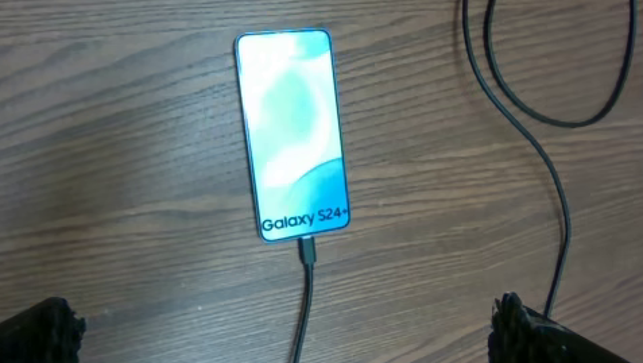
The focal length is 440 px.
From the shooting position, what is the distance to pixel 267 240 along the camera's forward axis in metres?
0.338

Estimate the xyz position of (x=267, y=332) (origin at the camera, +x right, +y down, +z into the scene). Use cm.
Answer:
(-4.4, 12.0, 35.0)

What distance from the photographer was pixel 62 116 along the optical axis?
11.22 inches

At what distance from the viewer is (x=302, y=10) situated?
338 mm

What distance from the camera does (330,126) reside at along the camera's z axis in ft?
1.131

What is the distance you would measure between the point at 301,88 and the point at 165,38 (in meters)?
0.106

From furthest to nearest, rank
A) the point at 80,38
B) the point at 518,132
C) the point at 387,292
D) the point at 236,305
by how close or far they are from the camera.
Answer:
1. the point at 518,132
2. the point at 387,292
3. the point at 236,305
4. the point at 80,38

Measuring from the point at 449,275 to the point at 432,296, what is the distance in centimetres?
2.4

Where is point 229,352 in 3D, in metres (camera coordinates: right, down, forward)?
(-0.072, 0.134, 0.341)

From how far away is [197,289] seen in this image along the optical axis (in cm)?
32.8

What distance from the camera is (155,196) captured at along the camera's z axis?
311mm

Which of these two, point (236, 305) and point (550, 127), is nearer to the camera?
point (236, 305)

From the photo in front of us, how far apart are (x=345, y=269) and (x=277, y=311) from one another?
6.6 cm

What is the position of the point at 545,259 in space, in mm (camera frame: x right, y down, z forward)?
(217, 76, 444)

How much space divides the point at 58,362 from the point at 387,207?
312 millimetres

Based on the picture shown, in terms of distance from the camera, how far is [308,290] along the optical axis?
1.169ft

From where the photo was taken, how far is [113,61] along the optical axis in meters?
0.293

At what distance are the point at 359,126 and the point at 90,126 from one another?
20.4cm

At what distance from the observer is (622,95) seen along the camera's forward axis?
462mm

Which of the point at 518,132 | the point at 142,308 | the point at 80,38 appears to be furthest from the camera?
the point at 518,132

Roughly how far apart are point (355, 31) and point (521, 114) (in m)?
0.182

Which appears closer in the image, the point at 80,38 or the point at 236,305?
the point at 80,38

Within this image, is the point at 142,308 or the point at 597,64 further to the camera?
the point at 597,64
